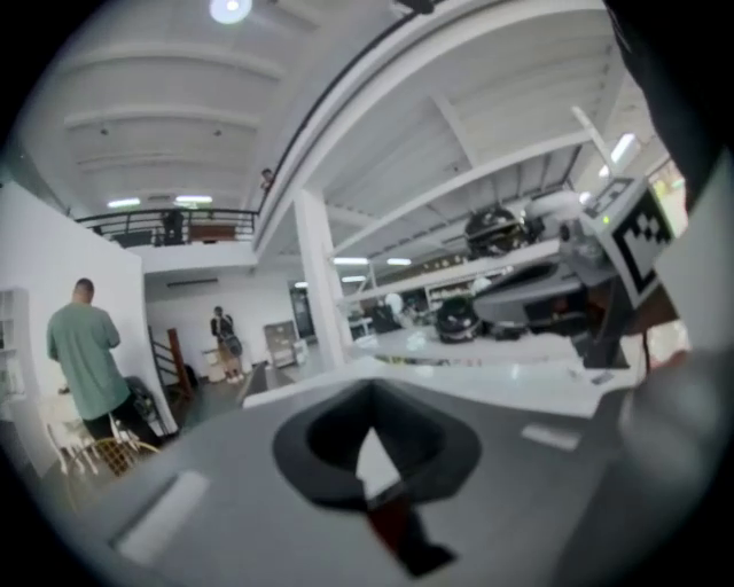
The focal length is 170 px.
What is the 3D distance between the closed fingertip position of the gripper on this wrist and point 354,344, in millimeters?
1505

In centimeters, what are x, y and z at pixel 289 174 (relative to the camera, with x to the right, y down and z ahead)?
(-88.5, -133.3, 161.5)

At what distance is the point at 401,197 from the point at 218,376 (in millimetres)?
5256

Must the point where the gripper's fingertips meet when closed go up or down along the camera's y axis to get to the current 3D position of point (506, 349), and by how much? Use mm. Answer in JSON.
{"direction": "down", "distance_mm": 215}

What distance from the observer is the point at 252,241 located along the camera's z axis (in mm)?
3012

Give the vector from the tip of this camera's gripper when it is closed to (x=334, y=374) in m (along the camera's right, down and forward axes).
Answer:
(-0.192, 0.390, 0.760)

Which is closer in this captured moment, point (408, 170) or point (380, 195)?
point (408, 170)

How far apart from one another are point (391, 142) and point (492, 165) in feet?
4.478

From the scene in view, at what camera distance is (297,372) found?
394.7cm

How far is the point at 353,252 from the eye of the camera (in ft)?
5.159

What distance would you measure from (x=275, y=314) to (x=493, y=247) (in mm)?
5052

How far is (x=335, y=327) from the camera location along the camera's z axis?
60.32 inches

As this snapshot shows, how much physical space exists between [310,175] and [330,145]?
1.199 ft

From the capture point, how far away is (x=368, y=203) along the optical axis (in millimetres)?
2589

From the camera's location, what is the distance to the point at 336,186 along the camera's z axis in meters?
2.004

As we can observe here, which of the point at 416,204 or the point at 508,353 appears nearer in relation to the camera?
the point at 508,353

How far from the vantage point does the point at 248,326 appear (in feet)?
12.672

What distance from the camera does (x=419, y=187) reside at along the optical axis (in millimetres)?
2359

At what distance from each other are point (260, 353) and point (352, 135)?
4.892 meters

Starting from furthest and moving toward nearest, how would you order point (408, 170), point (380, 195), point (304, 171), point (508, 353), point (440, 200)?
point (380, 195) > point (408, 170) > point (304, 171) > point (440, 200) > point (508, 353)

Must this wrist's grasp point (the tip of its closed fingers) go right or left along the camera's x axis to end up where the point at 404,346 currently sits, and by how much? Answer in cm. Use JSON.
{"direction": "right", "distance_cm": 24.7}

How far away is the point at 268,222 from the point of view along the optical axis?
2.387m

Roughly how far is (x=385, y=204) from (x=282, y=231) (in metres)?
1.728

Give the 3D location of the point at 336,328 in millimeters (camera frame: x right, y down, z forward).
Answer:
(-288, 327, 1534)

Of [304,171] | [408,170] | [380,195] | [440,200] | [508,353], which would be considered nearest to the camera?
[508,353]

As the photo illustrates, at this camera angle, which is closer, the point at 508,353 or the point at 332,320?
the point at 508,353

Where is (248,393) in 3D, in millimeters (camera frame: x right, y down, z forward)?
(-680, 575, 775)
